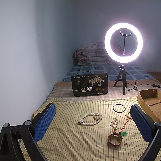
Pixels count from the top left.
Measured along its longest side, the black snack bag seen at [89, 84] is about 24 cm.
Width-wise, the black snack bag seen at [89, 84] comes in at 15 cm.
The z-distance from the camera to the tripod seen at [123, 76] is 59 cm.
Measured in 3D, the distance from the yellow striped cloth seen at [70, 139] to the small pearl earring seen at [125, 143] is 22 cm.
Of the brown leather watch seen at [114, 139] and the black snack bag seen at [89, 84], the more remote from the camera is the black snack bag.
